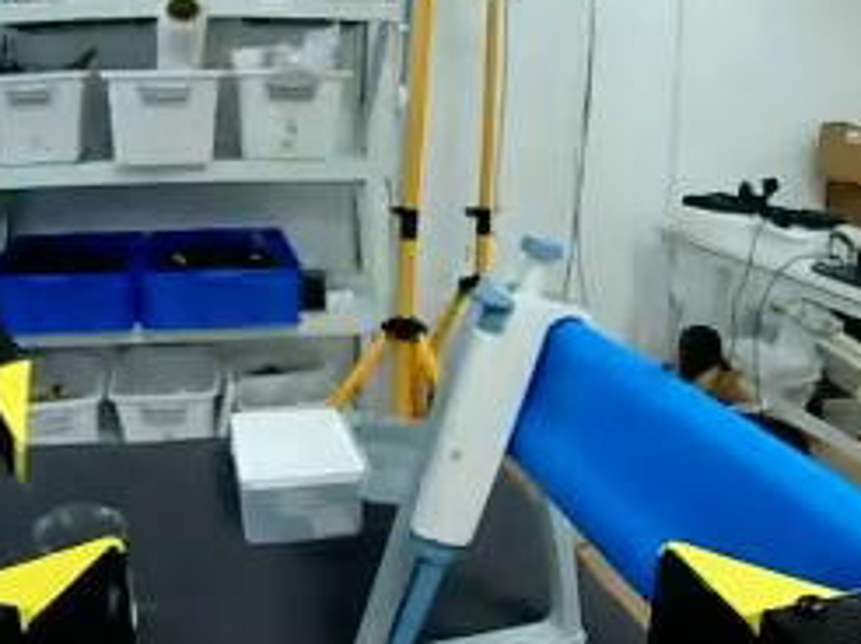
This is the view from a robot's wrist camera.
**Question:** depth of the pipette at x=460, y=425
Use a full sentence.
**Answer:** The pipette at x=460, y=425 is at a depth of 31.6 cm.

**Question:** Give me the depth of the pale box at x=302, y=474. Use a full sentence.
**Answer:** Looking through the camera, the pale box at x=302, y=474 is about 58.6 cm away.

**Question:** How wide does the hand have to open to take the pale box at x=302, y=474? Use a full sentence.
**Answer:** For the pale box at x=302, y=474, the width is 10.9 cm.

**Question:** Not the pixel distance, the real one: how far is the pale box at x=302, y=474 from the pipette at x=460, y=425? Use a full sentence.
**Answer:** The actual distance between the pale box at x=302, y=474 and the pipette at x=460, y=425 is close to 30.2 cm.

